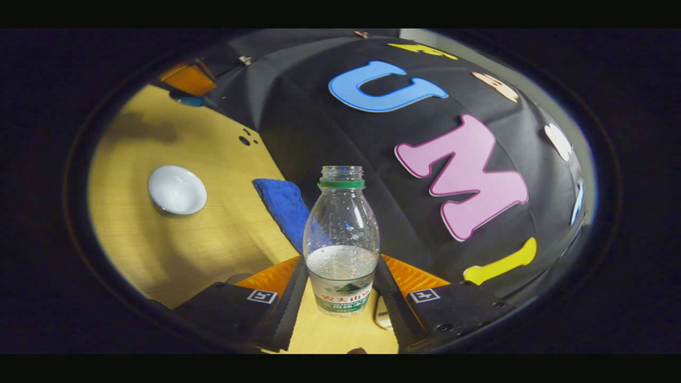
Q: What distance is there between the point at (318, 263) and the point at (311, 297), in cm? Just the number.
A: 21.9
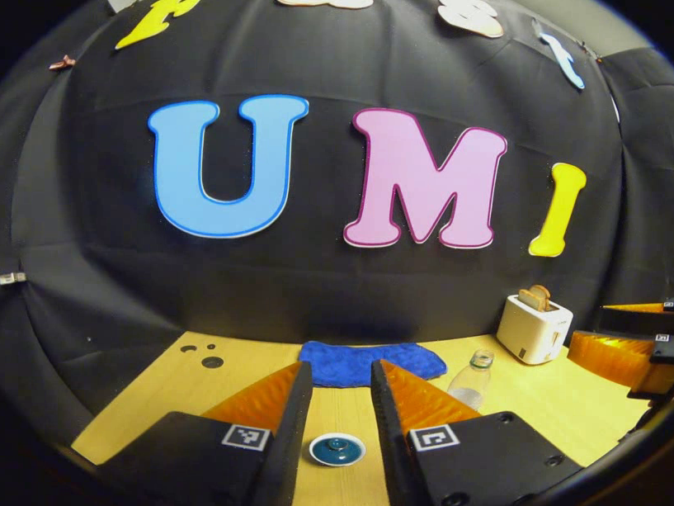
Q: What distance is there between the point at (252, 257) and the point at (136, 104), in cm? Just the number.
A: 49.5
